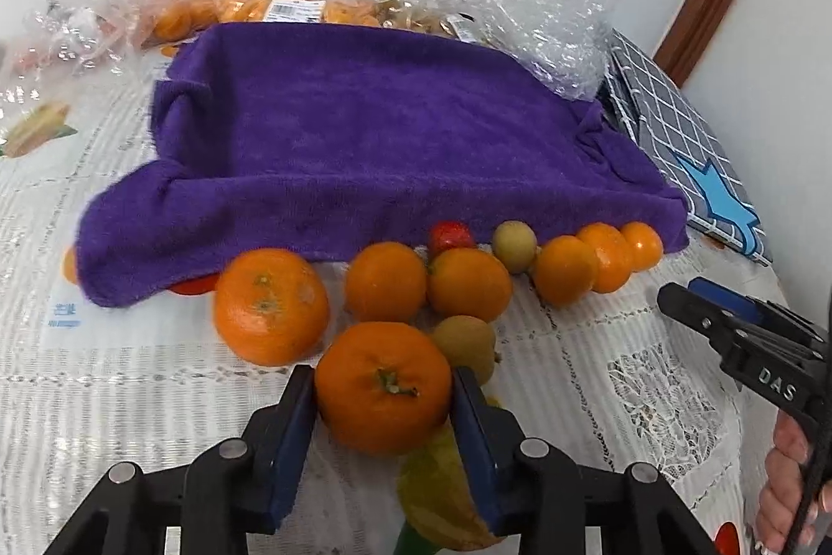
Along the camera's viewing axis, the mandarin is 9.8 centimetres out.
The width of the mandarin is 3.9 centimetres.
